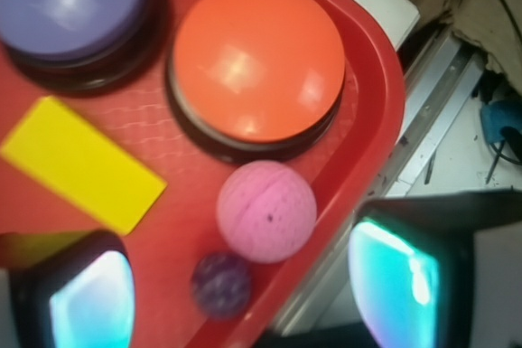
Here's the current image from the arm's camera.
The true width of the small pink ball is 3.9 centimetres.
